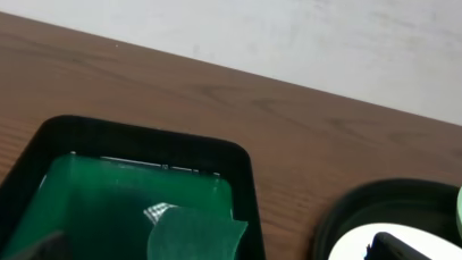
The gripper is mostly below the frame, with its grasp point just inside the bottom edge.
Straight-line range from the fingertips to the green sponge located at (193, 240): 183mm.
